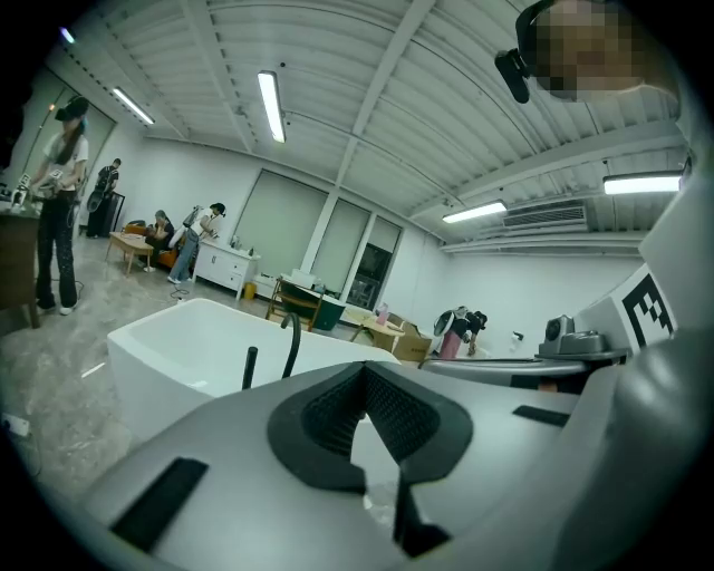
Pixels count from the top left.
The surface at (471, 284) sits 3.26 meters from the camera.
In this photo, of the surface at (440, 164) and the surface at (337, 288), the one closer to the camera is the surface at (440, 164).
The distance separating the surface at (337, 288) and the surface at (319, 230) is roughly 1.25 meters.
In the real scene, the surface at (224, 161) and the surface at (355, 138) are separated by 2.82 meters, point to point.
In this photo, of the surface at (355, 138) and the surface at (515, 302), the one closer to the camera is the surface at (355, 138).
